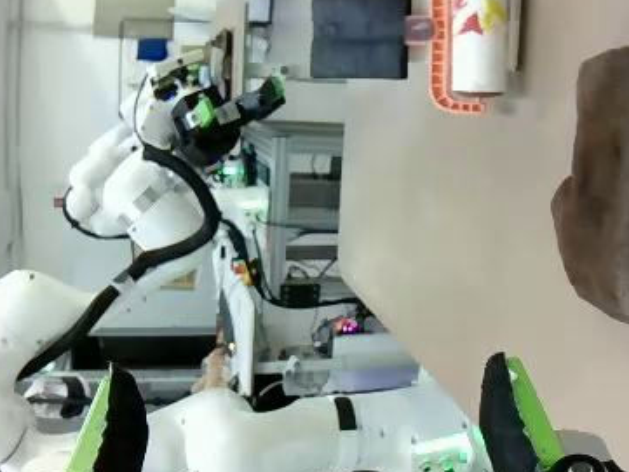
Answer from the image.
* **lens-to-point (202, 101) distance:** 76 cm.
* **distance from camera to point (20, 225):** 545 cm.
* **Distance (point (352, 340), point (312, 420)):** 164 cm.
